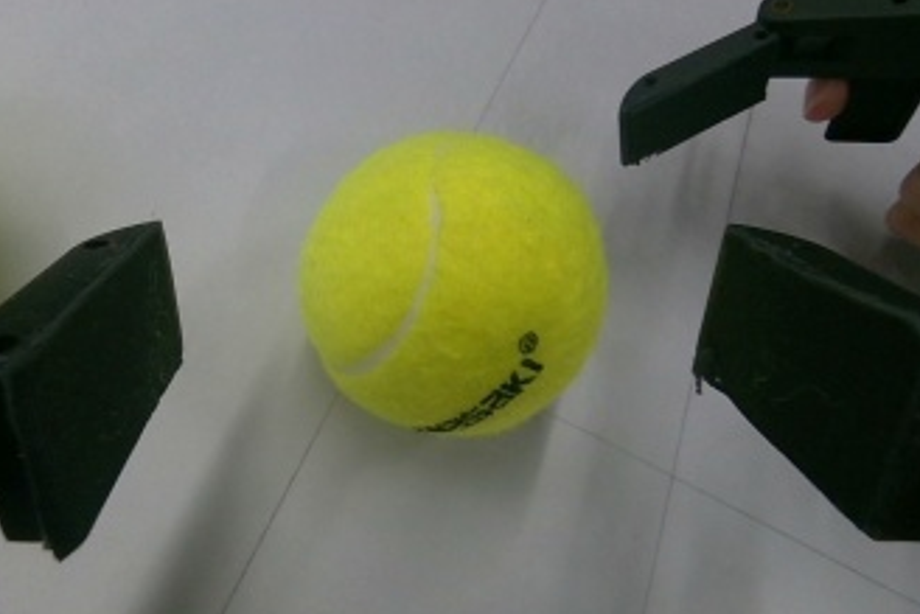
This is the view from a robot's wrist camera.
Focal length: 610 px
What does the tennis ball at (452,281) measure across? Give it in millimetres. Answer in a sentence.
I'd say 60 millimeters.
